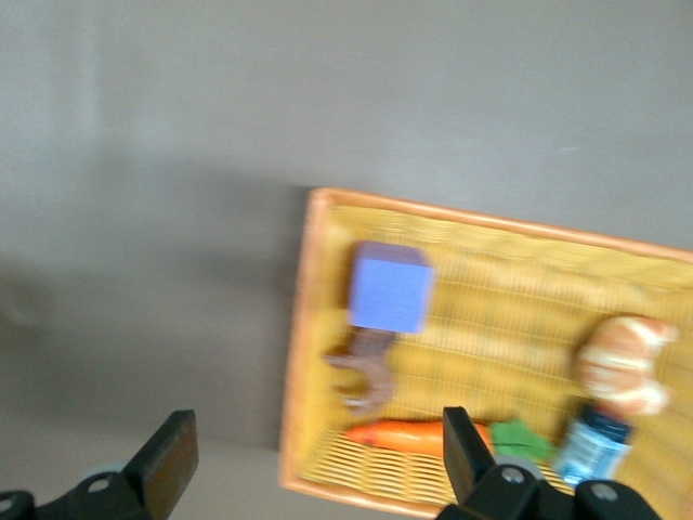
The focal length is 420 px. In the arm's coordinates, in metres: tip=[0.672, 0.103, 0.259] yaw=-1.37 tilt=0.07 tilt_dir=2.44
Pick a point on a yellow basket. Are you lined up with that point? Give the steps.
Yellow basket: at (523, 291)
Spot straight below the gripper: (349, 284)
Offset right in the picture ≈ 0.167 m
Offset up in the picture ≈ -0.011 m
Picture right, in the arm's axes = (cos(yaw), sin(yaw)) = (cos(-1.37), sin(-1.37)) = (0.199, -0.980)
Picture up, in the arm's axes = (-sin(yaw), cos(yaw)) = (0.980, 0.199)
Move = offset right × picture right + offset up × picture up = 0.167 × (0.199, -0.980) + (-0.011) × (0.980, 0.199) = (0.022, -0.166) m
Goal = tip + move = (0.672, 0.103) + (0.022, -0.166) = (0.694, -0.063) m
Distance to move = √(0.022² + (-0.166)²) = 0.167 m
Lined up (within 0.02 m)? 0.167 ≥ 0.02, so no
